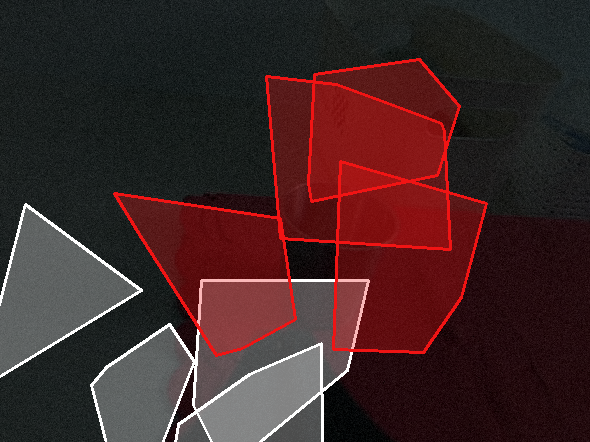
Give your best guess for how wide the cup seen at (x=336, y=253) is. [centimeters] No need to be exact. 6 cm or so.
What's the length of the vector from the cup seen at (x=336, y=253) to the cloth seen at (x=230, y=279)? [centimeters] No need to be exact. Around 11 cm.
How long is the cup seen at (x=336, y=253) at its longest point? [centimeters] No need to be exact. Looks like 10 cm.
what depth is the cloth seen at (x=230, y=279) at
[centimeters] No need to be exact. About 38 cm.
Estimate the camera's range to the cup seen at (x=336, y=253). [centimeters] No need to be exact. Around 30 cm.
